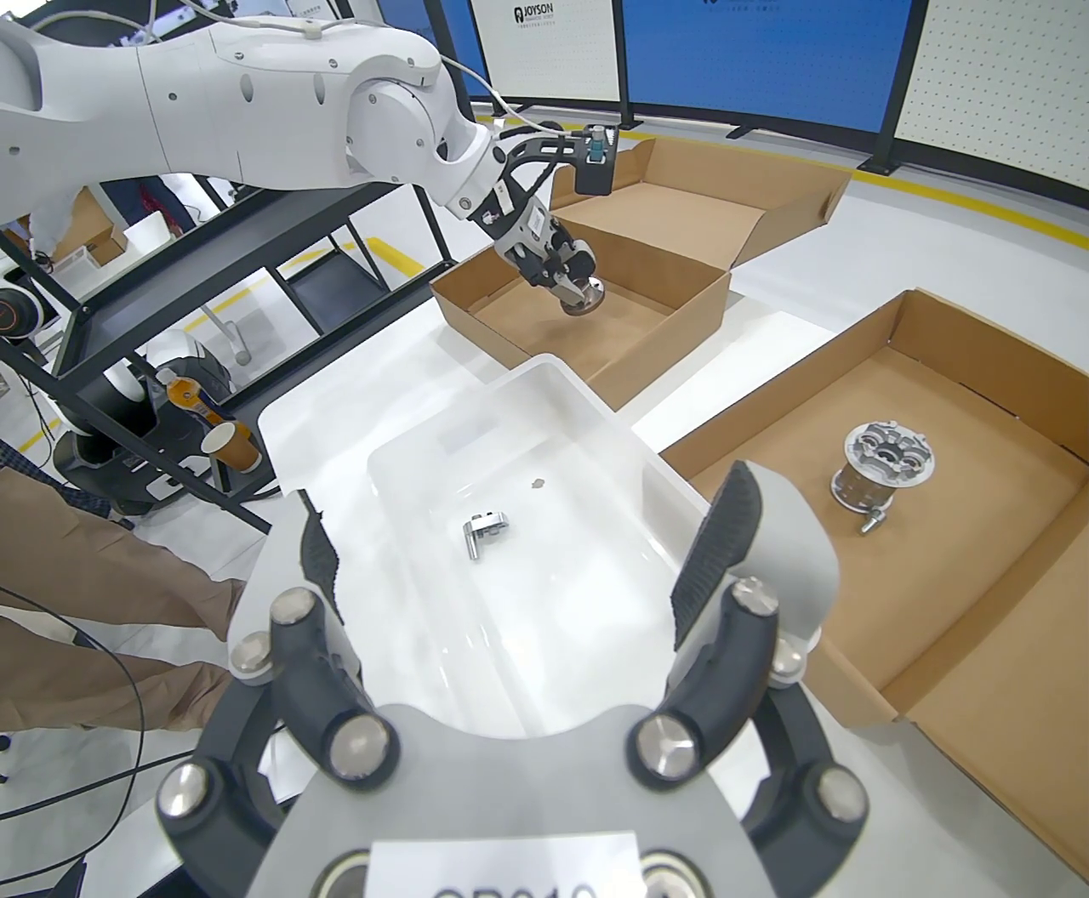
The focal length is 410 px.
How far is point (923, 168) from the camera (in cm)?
138.0
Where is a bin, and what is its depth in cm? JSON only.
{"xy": [656, 468], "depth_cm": 28.8}
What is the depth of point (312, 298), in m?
1.88
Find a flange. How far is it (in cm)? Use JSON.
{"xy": [588, 300], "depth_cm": 50.2}
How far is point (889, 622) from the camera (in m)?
0.27
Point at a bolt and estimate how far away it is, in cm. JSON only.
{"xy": [873, 520], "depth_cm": 30.5}
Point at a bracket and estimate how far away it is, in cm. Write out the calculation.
Position in the image: (484, 530)
Edges: (466, 546), (497, 511)
Span in pixels = sqrt((497 - 466)^2 + (546 - 511)^2) = 47 px
Actual span ≈ 4.2 cm
Depth = focal length * actual span / span in pixels = 410 * 4.2 / 47 = 36.6 cm
